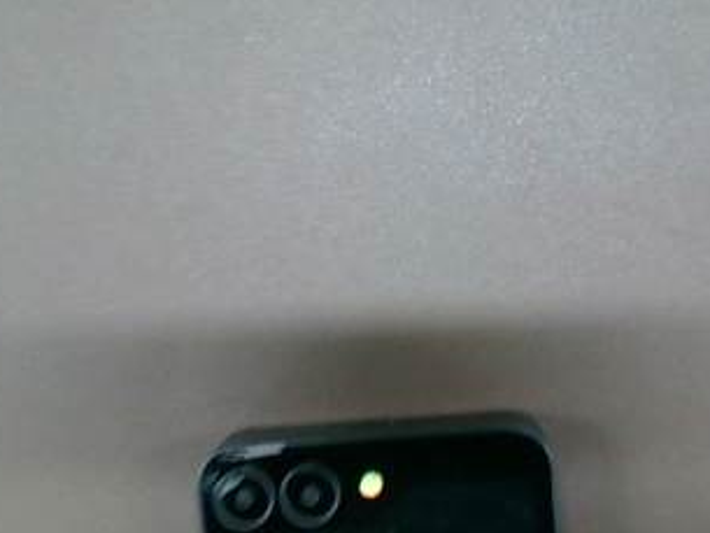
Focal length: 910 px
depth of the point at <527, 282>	18.3 centimetres.
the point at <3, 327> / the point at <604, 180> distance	12.9 centimetres.
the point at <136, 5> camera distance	18.9 centimetres.
